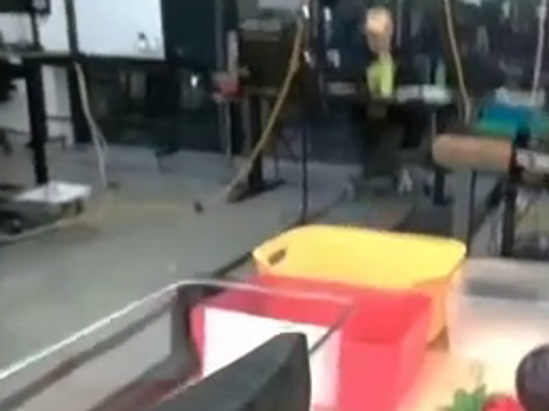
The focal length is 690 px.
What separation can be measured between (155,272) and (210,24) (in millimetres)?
1980

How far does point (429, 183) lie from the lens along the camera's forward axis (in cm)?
435.5

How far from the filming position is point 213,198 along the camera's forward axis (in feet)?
16.069

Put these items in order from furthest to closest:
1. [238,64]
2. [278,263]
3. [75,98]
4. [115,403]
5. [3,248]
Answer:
[75,98] > [238,64] > [3,248] > [278,263] > [115,403]

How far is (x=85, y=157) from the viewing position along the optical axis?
18.934 ft

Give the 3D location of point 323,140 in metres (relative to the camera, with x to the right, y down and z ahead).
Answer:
(0.342, -0.431, 4.687)

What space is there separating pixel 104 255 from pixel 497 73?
2588 mm

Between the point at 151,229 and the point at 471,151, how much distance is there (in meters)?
2.628

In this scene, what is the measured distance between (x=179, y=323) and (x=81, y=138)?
5.388 m

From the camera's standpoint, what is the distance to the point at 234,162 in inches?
202.11

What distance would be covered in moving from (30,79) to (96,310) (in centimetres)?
202.1

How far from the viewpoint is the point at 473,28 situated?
4.310 metres

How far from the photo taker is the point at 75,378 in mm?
512

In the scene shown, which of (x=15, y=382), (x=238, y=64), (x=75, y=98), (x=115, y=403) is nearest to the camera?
(x=15, y=382)

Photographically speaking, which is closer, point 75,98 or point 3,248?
point 3,248

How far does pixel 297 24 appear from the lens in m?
4.627

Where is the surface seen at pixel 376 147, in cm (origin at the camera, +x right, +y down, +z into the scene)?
(67.1, -38.0, 448.7)

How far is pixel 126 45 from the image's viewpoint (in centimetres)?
492.1

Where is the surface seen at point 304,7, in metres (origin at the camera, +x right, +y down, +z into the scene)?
(0.214, -1.292, 4.635)

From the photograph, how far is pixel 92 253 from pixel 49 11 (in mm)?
1526

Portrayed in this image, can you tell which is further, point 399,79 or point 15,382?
point 399,79

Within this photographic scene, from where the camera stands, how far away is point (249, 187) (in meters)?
4.995

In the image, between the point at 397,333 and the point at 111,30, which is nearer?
the point at 397,333
